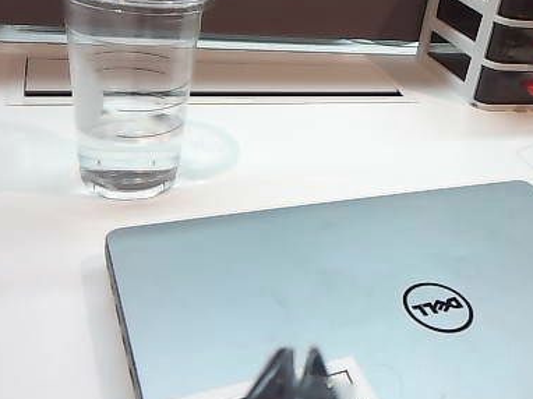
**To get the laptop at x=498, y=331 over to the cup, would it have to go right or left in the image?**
left

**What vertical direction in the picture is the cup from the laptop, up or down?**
up

